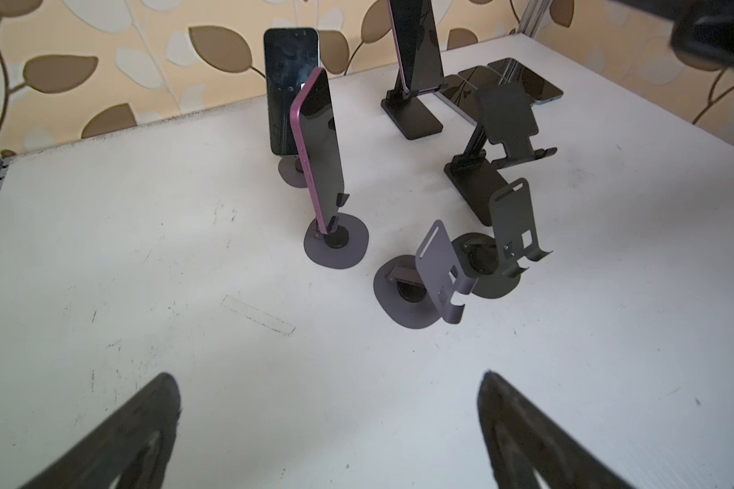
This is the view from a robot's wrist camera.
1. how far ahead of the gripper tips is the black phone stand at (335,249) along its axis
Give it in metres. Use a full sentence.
The forward distance from the fingertips along the approach axis to the black phone stand at (335,249) is 0.264 metres.
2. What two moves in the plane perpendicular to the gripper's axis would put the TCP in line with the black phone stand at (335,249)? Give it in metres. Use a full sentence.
The sideways and vertical offset from the gripper's axis to the black phone stand at (335,249) is 0.011 metres right and 0.118 metres down.
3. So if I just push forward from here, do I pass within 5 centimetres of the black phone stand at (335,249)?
No.
